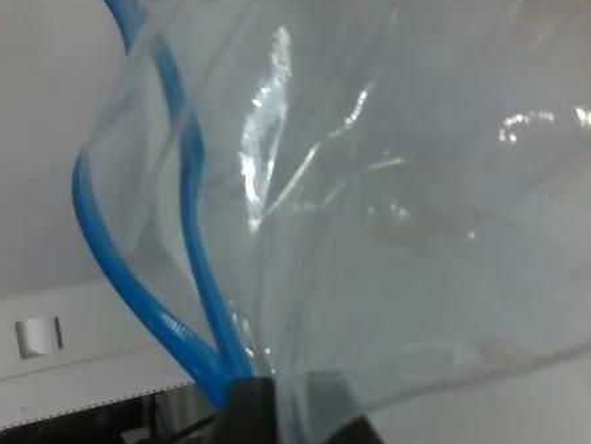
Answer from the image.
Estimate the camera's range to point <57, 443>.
Around 446.3 centimeters.

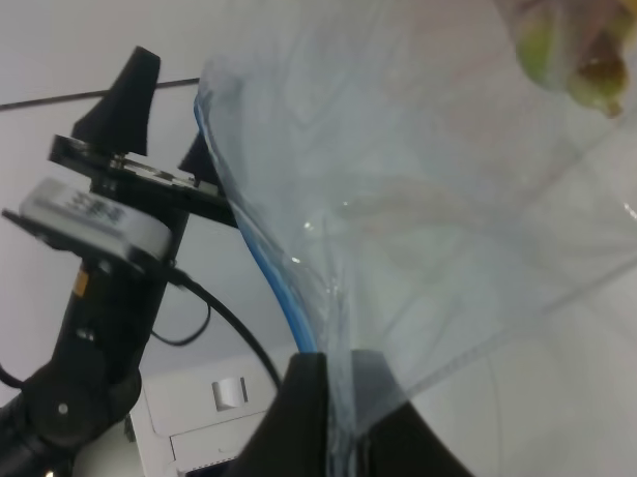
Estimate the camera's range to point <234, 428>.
Around 141.8 centimeters.

